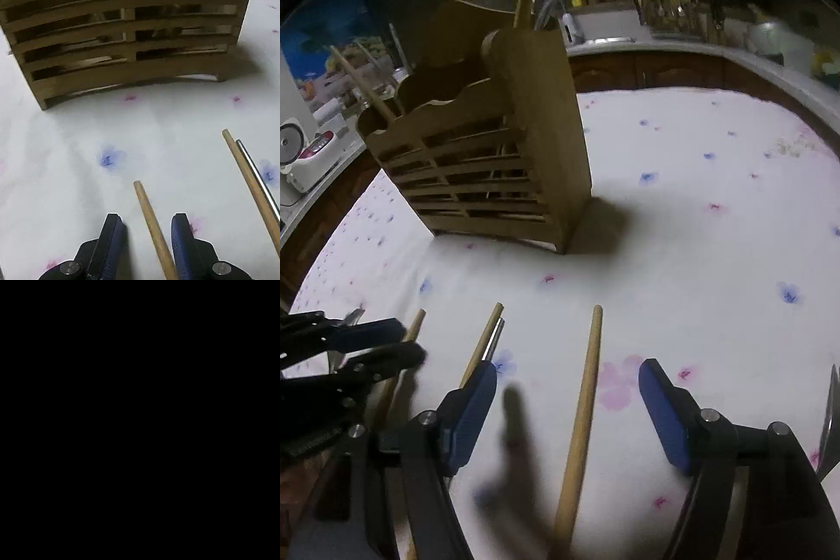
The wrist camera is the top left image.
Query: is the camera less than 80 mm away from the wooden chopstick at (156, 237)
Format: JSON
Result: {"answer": false}
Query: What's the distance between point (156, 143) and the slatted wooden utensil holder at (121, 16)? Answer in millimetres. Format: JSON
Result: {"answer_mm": 76}
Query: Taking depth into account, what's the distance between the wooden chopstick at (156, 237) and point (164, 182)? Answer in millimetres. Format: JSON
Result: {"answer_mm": 31}
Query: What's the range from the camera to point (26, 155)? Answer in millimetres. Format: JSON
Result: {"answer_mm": 146}
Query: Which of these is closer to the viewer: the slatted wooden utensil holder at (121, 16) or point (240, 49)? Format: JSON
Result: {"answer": "slatted wooden utensil holder at (121, 16)"}
